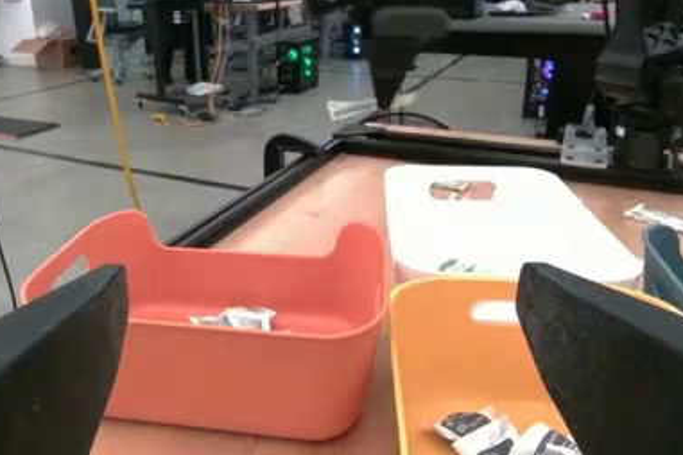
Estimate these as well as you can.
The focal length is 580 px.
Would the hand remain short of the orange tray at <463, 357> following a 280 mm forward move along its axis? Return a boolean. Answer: False
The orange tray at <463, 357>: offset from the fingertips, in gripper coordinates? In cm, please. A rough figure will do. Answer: Right by 10 cm / down by 14 cm / forward by 17 cm.
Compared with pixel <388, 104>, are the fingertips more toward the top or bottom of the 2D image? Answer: Bottom.
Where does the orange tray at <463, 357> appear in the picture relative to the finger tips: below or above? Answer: Below.
